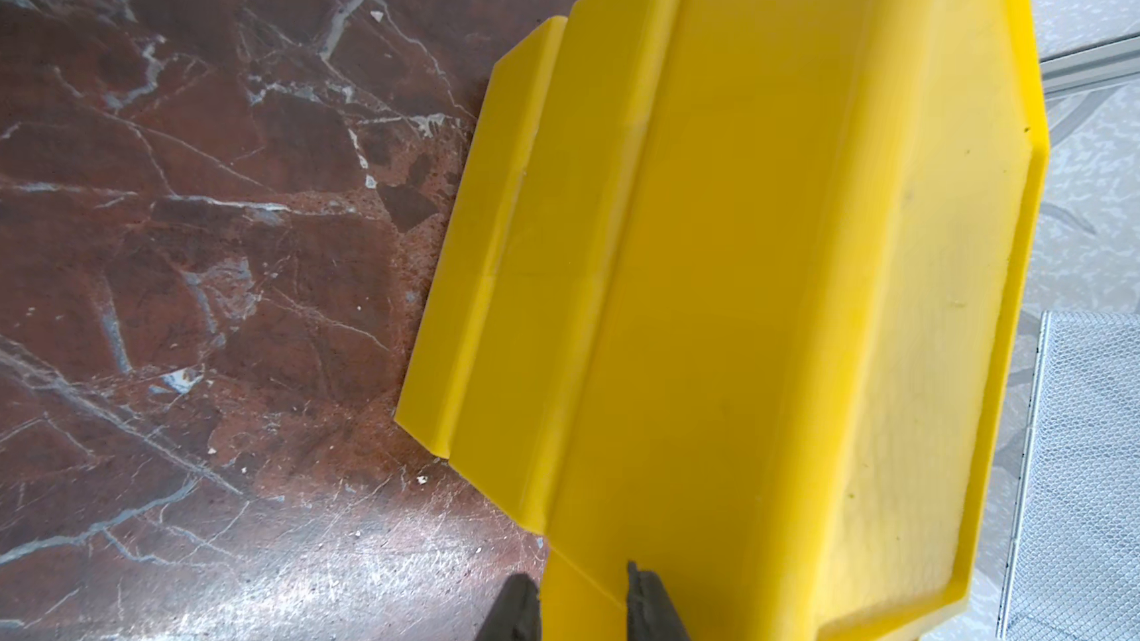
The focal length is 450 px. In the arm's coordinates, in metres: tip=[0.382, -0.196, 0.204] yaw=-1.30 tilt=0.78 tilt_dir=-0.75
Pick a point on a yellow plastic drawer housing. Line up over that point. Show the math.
Yellow plastic drawer housing: pixel (711, 354)
Where the gripper would land: (353, 418)
Gap right in the picture ≈ 0.029 m
Gap up in the picture ≈ 0.047 m
Picture right, in the arm's axes = (cos(yaw), sin(yaw)) = (cos(-1.30), sin(-1.30)) = (0.267, -0.964)
Picture up, in the arm's axes = (-sin(yaw), cos(yaw)) = (0.964, 0.267)
Move = gap right * picture right + gap up * picture up = 0.029 * (0.267, -0.964) + 0.047 * (0.964, 0.267) = (0.053, -0.015) m
Target = tip + move = (0.382, -0.196) + (0.053, -0.015) = (0.435, -0.211) m
Distance to move = sqrt(0.053^2 + (-0.015)^2) = 0.055 m
Lined up before moving (within 0.02 m)? 0.055 >= 0.02, so no
